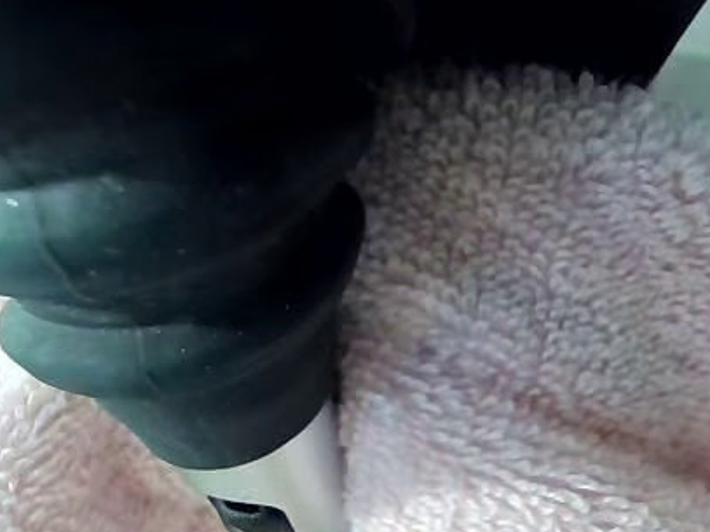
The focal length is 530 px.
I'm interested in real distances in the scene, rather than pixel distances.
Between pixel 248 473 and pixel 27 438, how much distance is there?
3.4 centimetres

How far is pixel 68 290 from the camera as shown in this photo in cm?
5.8

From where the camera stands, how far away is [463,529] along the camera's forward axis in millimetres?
67

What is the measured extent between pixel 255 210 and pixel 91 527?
0.189 feet

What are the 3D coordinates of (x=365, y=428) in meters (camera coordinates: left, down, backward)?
(-0.001, 0.022, -0.070)

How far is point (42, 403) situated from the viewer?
0.253ft

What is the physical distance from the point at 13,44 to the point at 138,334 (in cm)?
3.0

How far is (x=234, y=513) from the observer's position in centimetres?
7.3

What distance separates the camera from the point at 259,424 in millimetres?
64

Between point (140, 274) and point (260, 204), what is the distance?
0.01 metres

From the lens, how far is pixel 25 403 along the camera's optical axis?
0.08 m

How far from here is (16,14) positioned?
44 mm

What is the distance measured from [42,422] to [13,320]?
2.0 cm

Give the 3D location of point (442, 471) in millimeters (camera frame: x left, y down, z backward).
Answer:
(-12, 28, -68)

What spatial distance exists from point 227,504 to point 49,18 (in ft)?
0.19

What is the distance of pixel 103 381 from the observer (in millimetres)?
62

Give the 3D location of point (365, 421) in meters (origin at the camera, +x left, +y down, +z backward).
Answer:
(-0.001, 0.021, -0.070)

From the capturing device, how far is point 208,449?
0.07m
